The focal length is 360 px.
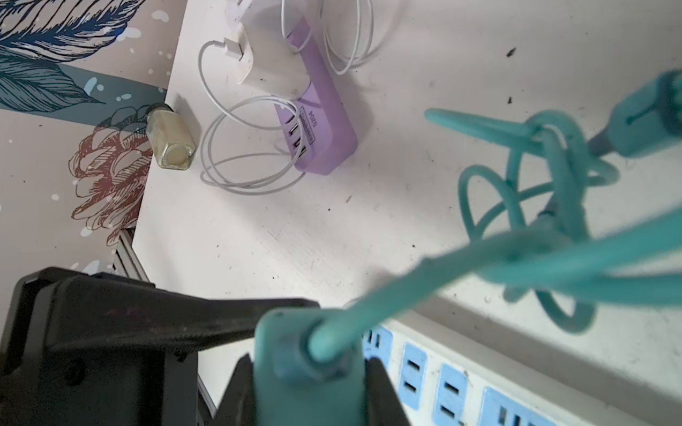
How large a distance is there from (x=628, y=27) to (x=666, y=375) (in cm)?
15.5

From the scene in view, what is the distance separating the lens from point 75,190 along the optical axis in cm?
59.4

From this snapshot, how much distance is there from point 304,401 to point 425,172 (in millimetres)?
203

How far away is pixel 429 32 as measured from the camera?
257 mm

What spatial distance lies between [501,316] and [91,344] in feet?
0.687

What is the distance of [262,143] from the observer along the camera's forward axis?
15.25 inches

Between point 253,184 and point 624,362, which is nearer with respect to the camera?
point 624,362

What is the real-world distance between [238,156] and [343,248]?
187 mm

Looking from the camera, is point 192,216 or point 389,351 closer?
point 389,351

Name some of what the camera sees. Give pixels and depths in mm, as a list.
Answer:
- purple strip (327, 120): 281 mm

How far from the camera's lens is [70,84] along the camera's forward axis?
1.714 feet

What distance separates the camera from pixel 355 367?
0.085m

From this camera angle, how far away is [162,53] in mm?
594

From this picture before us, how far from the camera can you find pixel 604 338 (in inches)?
7.81

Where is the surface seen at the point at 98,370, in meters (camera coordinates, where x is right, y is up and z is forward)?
(-0.082, -0.049, 0.121)

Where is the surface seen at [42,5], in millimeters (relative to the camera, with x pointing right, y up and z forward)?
(-433, 280, 457)

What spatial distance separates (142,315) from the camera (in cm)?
11.5

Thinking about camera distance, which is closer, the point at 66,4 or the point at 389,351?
the point at 389,351
